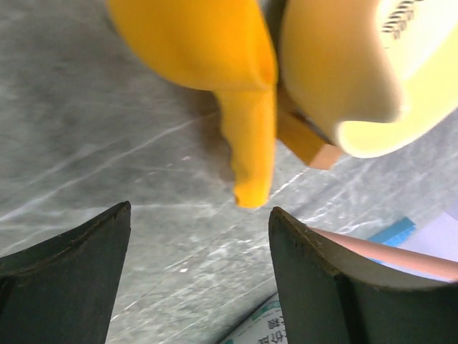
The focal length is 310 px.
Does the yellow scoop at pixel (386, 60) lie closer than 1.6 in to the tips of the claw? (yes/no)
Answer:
no
